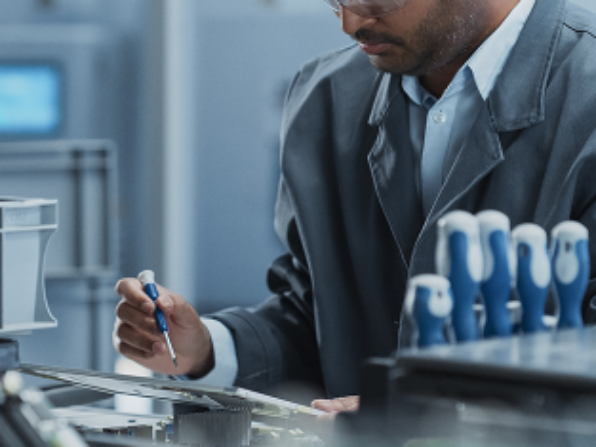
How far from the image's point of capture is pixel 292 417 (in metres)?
1.74

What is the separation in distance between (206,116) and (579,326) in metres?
5.27

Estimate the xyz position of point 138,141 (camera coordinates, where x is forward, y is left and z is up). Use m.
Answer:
(6.49, 0.54, 0.28)

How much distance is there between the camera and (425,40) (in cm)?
223

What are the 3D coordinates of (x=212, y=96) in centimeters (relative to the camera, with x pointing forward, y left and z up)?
(667, 30, 45)

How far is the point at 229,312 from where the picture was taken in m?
2.32

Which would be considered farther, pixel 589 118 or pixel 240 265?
pixel 240 265

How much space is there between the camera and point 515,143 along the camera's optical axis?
2.18 metres

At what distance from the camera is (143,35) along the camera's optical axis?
638cm

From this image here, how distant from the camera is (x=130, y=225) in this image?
253 inches

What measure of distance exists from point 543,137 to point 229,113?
4516 millimetres

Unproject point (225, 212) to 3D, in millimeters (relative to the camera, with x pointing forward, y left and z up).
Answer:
(6629, 251, 40)

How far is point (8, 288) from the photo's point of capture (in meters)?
1.81

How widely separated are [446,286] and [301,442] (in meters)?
0.29

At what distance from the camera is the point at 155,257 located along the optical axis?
5947 mm

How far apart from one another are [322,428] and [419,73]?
27.7 inches

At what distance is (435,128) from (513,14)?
0.53ft

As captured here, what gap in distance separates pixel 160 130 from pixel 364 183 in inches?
139

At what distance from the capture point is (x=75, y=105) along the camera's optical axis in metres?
6.42
